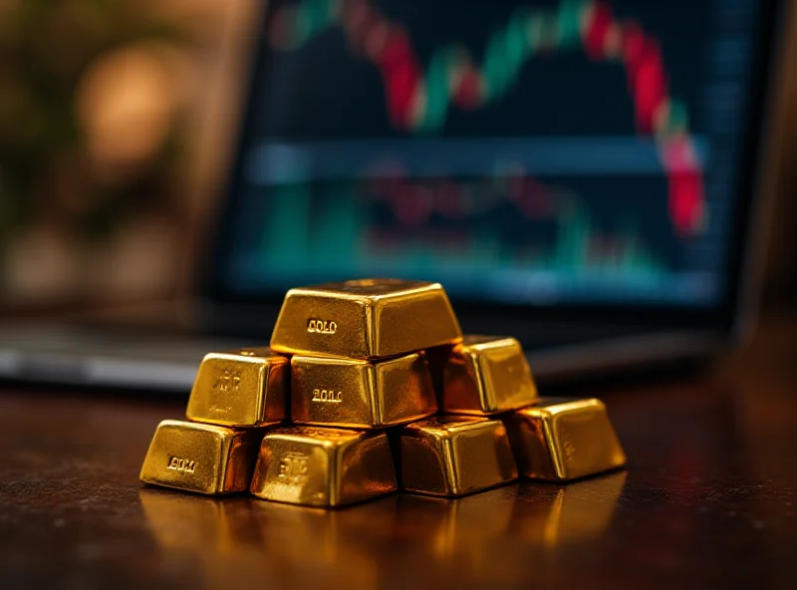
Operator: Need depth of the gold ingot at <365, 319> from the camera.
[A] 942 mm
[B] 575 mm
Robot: B
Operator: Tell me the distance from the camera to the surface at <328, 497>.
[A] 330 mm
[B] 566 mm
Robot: B
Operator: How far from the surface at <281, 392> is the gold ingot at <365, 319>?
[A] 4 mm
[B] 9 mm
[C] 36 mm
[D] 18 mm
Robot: C
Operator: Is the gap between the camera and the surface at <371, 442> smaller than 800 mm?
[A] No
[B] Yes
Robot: B
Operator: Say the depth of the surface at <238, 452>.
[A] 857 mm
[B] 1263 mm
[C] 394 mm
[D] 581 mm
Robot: D
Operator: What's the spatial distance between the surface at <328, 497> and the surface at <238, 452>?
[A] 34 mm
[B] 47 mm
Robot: A
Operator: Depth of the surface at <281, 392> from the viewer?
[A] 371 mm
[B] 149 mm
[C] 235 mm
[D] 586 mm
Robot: D
